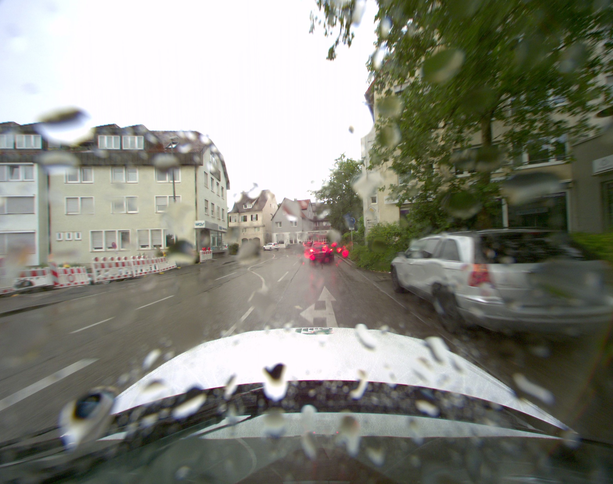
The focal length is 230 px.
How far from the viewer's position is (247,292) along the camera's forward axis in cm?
720

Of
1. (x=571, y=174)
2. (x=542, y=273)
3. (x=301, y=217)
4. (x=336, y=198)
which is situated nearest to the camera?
(x=542, y=273)

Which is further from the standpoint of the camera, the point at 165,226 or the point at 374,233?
the point at 165,226

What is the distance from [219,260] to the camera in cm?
2351

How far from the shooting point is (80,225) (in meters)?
20.4

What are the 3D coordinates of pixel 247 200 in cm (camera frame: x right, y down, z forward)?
(-1642, -1025, 5971)

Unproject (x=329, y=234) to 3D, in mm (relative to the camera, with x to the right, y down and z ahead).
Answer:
(3920, -1353, 47598)

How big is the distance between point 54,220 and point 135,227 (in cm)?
676

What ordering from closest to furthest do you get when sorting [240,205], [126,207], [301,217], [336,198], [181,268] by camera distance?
[181,268] < [126,207] < [336,198] < [301,217] < [240,205]

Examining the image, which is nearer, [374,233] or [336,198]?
[374,233]

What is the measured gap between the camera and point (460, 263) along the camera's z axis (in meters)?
3.38

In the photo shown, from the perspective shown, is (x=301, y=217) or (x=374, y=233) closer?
(x=374, y=233)

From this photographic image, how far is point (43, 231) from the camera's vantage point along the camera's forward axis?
64.9ft

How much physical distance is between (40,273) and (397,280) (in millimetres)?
14417

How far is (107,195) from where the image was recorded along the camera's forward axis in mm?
20608

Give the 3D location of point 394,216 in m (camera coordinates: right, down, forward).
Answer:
(5.49, -1.55, 15.02)

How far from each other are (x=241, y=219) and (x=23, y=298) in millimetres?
51408

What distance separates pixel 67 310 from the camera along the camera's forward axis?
1053 centimetres

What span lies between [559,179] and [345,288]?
37.7 feet

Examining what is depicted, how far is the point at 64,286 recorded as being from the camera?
34.7ft

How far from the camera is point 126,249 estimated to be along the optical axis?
68.5ft

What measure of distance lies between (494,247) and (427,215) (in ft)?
19.8

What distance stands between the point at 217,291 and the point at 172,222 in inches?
664
